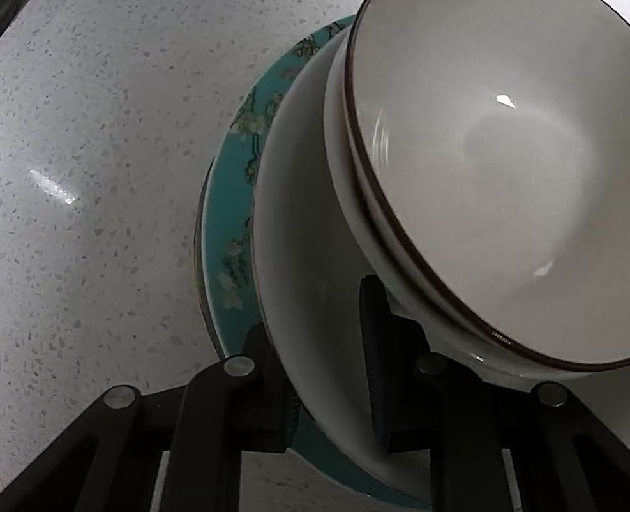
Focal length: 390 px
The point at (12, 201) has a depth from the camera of 6.1 inches.
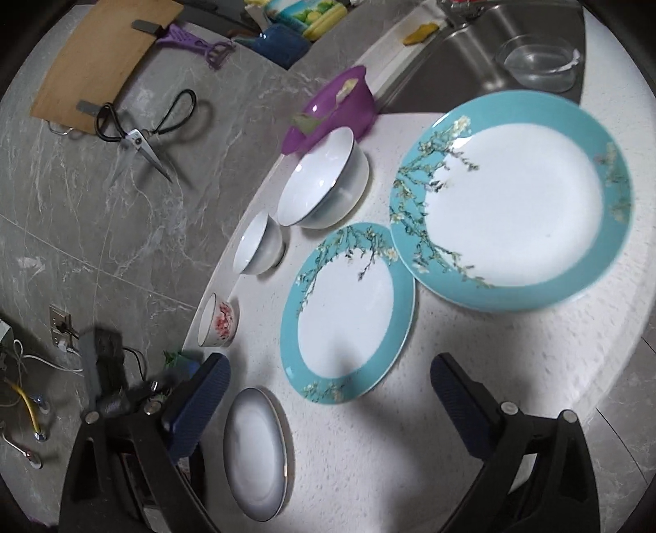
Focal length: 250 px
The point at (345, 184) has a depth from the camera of 9.9 inches.
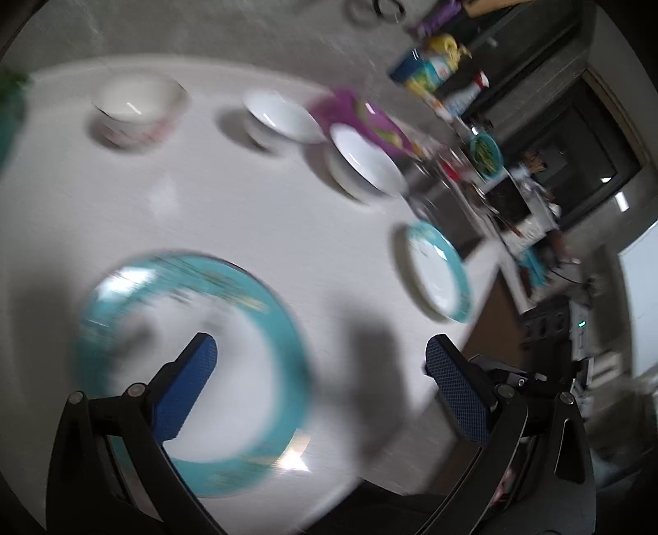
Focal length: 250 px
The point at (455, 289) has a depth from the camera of 20.2 inches.
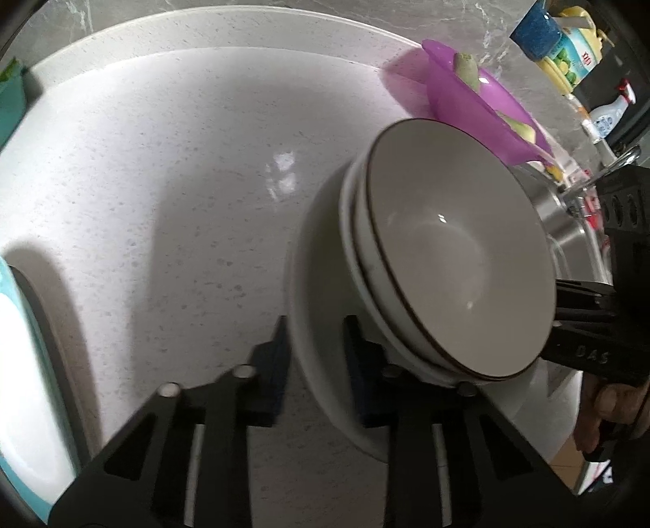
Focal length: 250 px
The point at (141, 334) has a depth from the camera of 4.6 inches.
